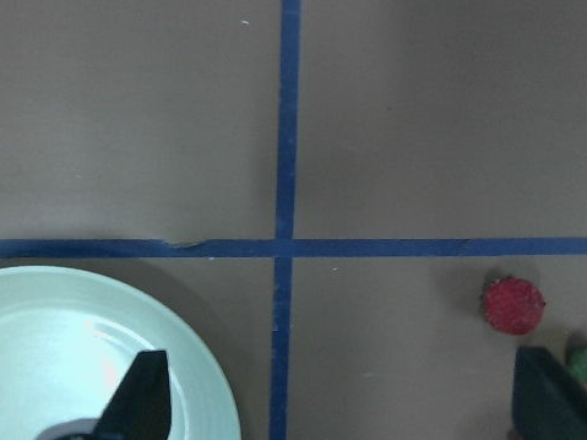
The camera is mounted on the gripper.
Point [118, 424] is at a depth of 0.110 metres.
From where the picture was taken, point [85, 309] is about 0.279 metres away.
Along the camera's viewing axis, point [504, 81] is 0.279 metres out.
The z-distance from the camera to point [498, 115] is 0.282 metres.
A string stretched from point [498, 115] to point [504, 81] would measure 0.017 metres.
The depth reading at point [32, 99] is 0.261 metres.
